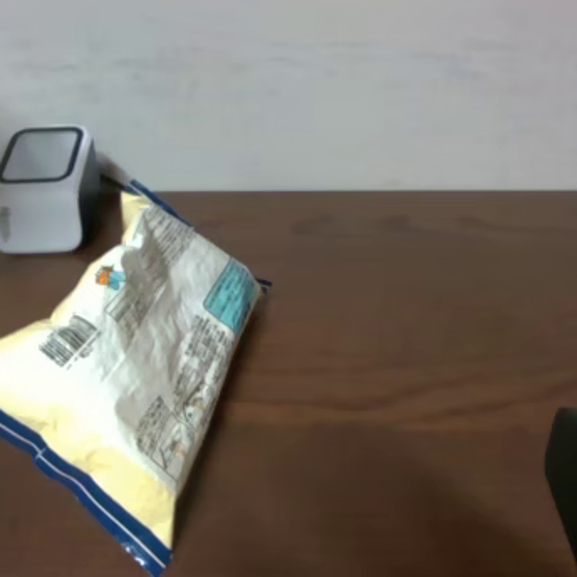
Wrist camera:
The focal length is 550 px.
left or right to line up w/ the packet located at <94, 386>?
left

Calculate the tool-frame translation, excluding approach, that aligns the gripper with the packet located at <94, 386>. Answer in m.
left 0.078 and down 0.088

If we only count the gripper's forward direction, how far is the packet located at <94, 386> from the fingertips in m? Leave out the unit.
0.144

